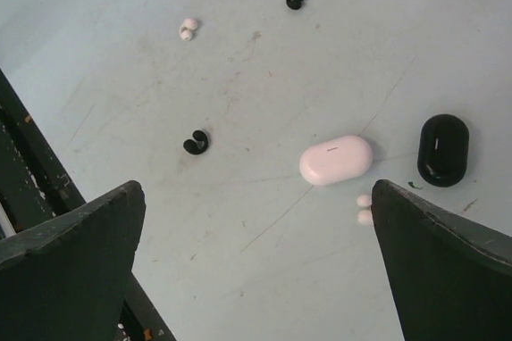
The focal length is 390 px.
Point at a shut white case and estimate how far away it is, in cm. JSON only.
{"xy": [336, 160], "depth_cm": 34.7}
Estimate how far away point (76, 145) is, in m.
0.451
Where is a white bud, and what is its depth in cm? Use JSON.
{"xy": [188, 25], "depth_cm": 46.4}
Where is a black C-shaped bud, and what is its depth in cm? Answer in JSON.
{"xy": [196, 142], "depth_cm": 40.9}
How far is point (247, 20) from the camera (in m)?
0.460
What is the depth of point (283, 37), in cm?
43.8
